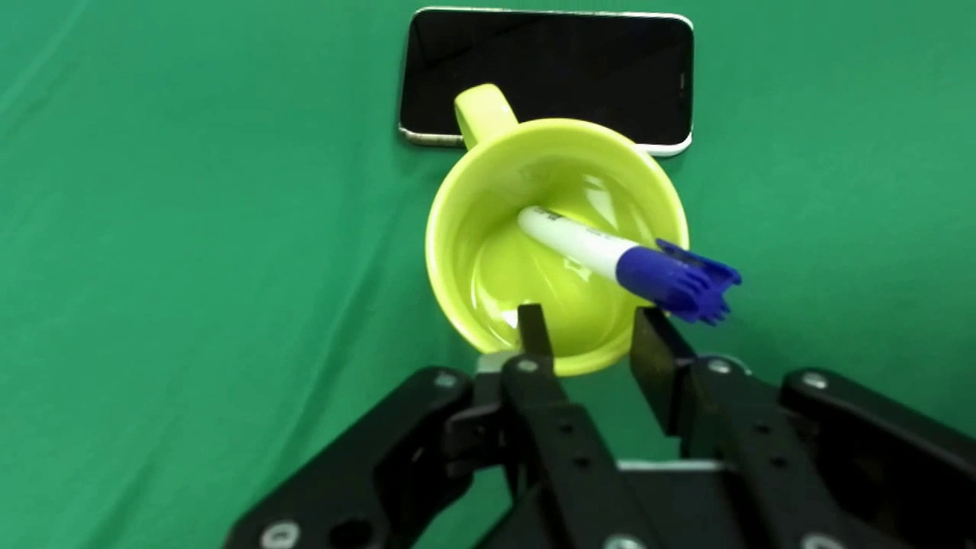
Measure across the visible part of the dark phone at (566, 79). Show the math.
Real size: about 14.6 cm
Edges: (405, 73), (691, 85)
Size in pixels = sqrt((691 - 405)^2 + (85 - 73)^2) = 286 px
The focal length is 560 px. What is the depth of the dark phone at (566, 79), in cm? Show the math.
Distance = focal length * real size / size in pixels = 560 * 14.6 / 286 = 28.6 cm
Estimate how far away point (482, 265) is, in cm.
21.9
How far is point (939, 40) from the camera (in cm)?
28.2
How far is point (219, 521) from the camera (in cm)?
26.3
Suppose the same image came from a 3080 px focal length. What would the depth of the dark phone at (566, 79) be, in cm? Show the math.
Distance = focal length * real size / size in pixels = 3080 * 14.6 / 286 = 157.2 cm
